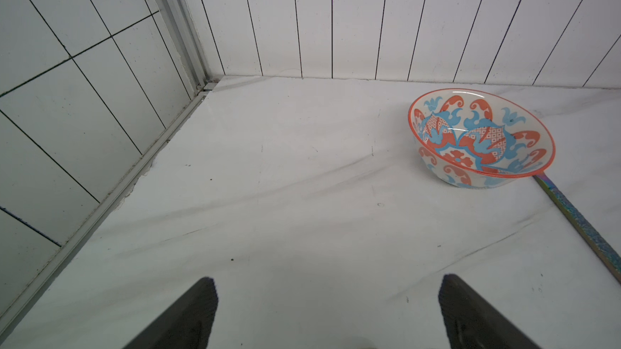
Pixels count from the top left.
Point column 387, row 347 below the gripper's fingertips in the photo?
Yes.
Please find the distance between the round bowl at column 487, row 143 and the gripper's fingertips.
0.249 metres.
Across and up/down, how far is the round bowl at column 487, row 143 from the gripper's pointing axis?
Right: 0.181 metres / down: 0.021 metres.
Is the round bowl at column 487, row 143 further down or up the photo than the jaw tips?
Up.
